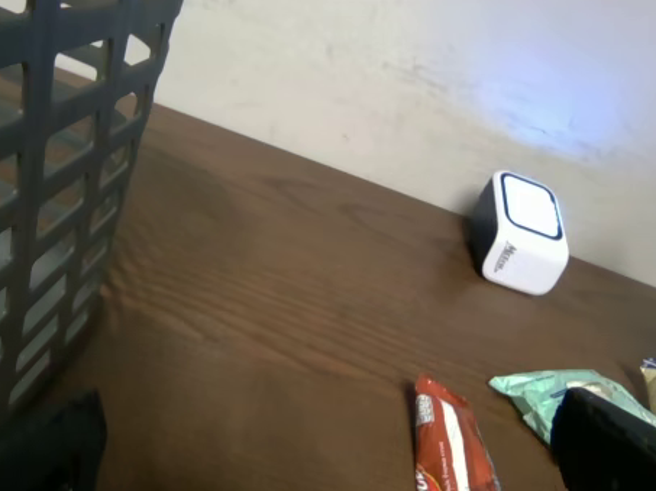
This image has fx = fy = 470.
Input: In 3D, how far are the fingertips from the pale green packet (millimeters)? A rough figure will do.
Output: From the end effector fingertips to the pale green packet it is 319 mm.
